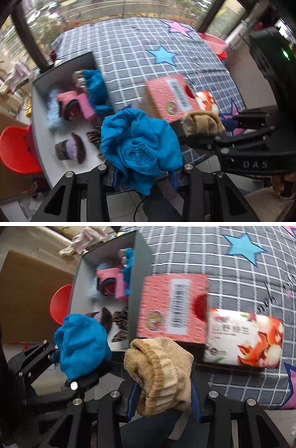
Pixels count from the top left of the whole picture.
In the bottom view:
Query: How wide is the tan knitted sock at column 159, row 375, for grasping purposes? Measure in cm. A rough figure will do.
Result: Probably around 5cm.
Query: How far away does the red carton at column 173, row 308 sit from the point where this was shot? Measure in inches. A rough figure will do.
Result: About 5in.
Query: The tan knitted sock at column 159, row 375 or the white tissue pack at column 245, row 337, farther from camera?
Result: Looks like the white tissue pack.
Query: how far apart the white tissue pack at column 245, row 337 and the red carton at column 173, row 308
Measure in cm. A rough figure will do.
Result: Roughly 13cm in a straight line.
